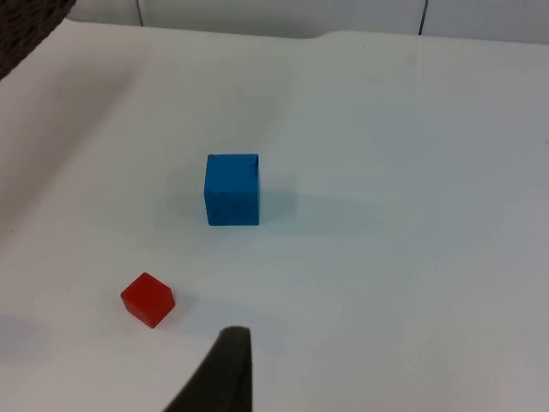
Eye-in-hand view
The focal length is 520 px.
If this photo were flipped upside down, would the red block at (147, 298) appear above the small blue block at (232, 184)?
Yes.

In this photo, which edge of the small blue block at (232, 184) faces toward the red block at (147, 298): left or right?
Left.

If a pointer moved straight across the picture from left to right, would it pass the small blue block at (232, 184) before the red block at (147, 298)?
No.

